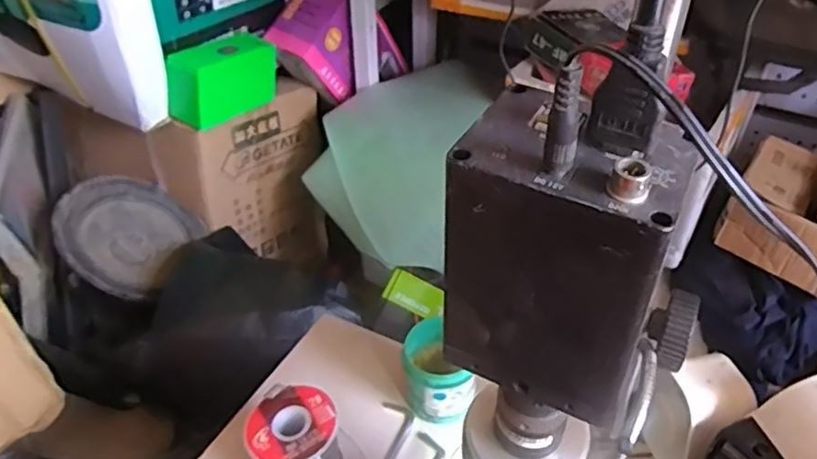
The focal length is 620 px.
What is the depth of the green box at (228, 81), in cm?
94.3
